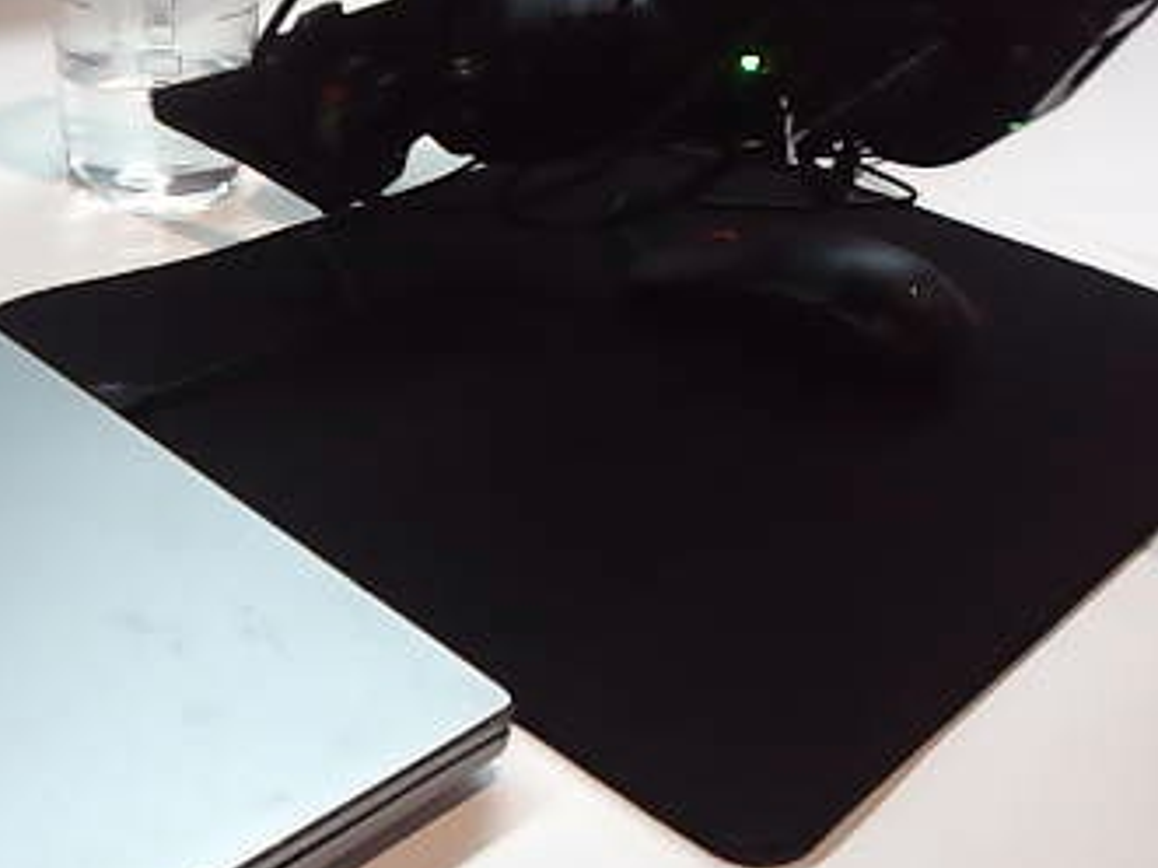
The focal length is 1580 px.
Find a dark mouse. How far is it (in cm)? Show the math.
Pixel: (816, 288)
Edges: (637, 252), (973, 322)
Span in the image = sqrt((973 - 637)^2 + (322 - 252)^2) = 343 px
True span ≈ 11.0 cm
Depth = focal length * true span / span in the image = 1580 * 11.0 / 343 = 50.7 cm
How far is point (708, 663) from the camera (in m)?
0.367
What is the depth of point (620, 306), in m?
0.529
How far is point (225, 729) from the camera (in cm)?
30.7
